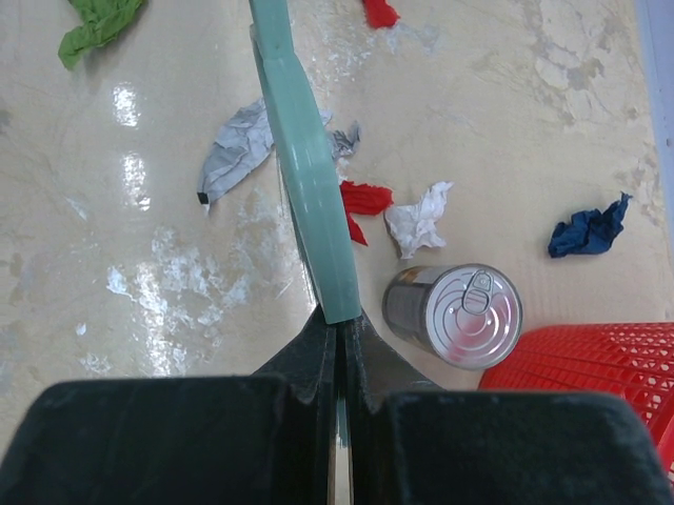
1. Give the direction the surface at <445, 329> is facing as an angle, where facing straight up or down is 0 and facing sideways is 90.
3°.
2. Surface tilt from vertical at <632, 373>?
8°.
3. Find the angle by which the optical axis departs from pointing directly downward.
9°.
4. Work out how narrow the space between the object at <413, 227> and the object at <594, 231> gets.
10.6 centimetres.
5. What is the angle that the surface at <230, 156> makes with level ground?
9°.
